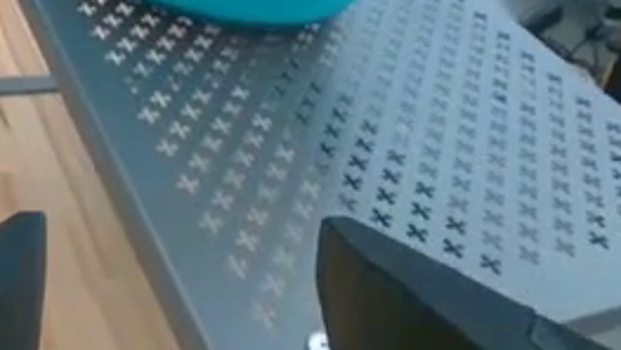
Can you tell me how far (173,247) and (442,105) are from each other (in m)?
0.14

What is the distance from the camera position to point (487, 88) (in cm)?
32.9

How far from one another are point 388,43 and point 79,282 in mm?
188

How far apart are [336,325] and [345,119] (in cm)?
18.2

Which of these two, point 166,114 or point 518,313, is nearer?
point 518,313

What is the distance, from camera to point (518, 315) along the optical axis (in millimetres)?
82

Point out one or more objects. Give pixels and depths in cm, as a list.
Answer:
- grey rack [416, 188]: 26.4 cm

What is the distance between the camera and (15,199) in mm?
398

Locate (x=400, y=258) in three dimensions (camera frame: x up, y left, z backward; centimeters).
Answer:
(-1.0, -1.0, -9.5)

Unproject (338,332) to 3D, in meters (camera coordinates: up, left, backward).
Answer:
(-0.020, -0.003, -0.104)

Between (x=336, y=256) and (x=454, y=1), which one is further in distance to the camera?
(x=454, y=1)

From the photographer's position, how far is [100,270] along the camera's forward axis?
386mm

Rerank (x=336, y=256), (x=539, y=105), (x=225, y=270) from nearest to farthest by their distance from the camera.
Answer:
1. (x=336, y=256)
2. (x=225, y=270)
3. (x=539, y=105)

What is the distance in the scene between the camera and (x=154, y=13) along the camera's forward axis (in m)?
0.29

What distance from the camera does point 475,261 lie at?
9.68 inches

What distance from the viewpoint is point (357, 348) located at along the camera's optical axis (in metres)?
0.10

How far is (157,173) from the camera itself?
0.742 ft

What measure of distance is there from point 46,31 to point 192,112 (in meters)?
0.06
